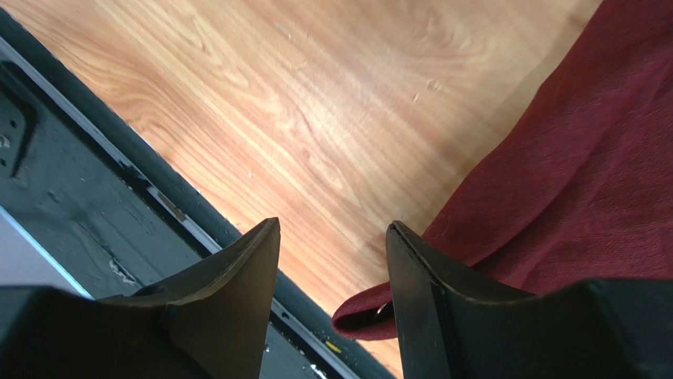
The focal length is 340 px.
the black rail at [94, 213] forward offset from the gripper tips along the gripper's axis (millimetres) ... 71
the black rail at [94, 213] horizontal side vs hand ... left
